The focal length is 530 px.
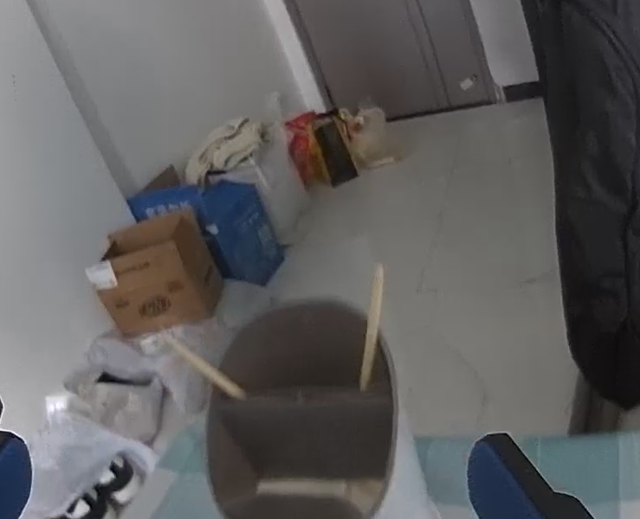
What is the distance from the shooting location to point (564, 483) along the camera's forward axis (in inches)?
12.41

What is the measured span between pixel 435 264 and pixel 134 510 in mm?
1097

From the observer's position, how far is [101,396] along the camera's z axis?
44.46 inches

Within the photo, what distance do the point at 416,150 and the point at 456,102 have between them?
517mm

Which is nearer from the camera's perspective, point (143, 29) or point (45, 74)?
point (45, 74)

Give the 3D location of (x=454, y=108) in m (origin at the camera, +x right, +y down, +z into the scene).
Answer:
(0.656, -0.723, 2.451)

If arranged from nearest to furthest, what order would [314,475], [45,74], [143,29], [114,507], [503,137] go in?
[314,475], [114,507], [45,74], [143,29], [503,137]

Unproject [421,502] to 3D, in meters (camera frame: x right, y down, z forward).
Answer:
(0.059, 0.132, 0.269)

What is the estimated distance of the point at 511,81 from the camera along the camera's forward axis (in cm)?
227.3

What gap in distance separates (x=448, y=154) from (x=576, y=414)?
133.9cm

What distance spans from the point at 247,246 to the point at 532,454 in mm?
1206

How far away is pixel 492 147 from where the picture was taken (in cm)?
190.8

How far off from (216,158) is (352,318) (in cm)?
131.9

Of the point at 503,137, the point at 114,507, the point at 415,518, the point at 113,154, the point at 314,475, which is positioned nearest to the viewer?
the point at 415,518

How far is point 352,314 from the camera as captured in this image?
0.273m

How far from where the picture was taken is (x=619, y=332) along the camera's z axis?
443 mm

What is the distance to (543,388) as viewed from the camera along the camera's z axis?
0.903 m

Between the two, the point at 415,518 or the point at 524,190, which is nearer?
the point at 415,518

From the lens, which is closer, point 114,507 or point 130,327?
point 114,507

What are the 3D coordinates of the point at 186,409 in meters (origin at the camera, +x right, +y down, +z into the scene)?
(-0.289, 0.331, 1.115)

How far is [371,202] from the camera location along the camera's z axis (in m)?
1.813

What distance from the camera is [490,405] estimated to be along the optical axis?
921 millimetres

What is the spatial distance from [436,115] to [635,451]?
2265 millimetres
